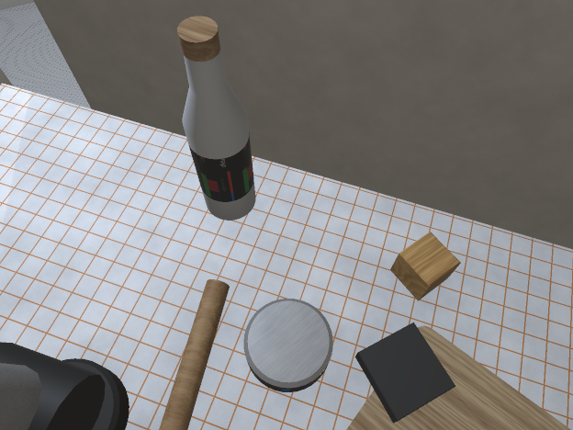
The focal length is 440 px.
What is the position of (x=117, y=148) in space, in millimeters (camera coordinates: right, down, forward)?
(-215, -85, 566)

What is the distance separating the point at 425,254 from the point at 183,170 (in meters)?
0.307

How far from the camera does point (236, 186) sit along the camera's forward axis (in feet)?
1.503

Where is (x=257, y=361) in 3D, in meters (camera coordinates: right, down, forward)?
(-0.026, 0.135, 0.395)

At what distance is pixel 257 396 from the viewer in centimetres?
41.2

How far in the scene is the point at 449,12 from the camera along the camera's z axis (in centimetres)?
46.0

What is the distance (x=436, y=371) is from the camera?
1.328ft

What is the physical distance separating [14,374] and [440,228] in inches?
17.02

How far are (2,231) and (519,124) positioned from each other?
63.0 centimetres

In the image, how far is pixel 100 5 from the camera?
0.623 meters

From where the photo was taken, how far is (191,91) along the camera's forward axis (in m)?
0.370

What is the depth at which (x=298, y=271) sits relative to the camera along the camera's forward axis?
1.573 feet

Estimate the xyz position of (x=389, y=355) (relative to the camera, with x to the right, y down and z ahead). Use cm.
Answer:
(10.0, 13.5, 41.3)

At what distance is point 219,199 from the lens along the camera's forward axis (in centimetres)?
47.5

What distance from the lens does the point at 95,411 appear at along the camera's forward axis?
346mm

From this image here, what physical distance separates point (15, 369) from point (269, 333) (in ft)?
0.668
